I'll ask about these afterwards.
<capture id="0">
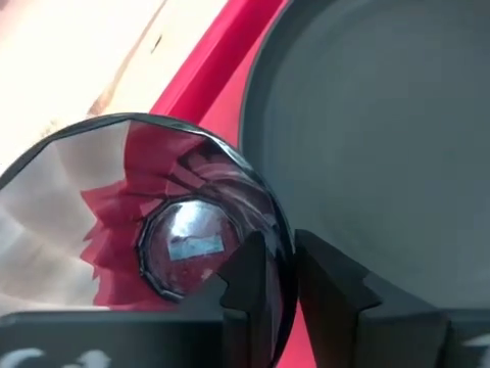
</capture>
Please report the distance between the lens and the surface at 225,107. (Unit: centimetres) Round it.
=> 21
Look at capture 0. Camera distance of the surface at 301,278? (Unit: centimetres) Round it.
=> 9
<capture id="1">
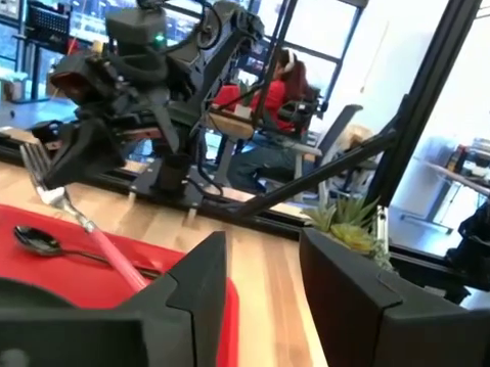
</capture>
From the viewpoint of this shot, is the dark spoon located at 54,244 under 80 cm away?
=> Yes.
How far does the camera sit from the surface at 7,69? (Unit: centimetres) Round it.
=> 390
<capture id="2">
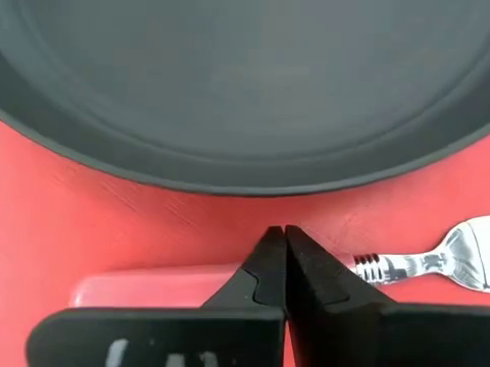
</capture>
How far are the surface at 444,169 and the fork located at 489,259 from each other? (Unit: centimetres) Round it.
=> 3
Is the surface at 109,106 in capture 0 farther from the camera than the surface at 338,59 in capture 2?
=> Yes.
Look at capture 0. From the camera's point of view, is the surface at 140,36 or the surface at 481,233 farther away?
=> surface at 140,36
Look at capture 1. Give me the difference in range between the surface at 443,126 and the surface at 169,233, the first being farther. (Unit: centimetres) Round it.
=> 319
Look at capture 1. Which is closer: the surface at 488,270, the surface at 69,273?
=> surface at 69,273
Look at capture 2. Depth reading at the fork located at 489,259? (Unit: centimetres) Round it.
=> 11
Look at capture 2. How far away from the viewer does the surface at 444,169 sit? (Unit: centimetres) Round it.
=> 12
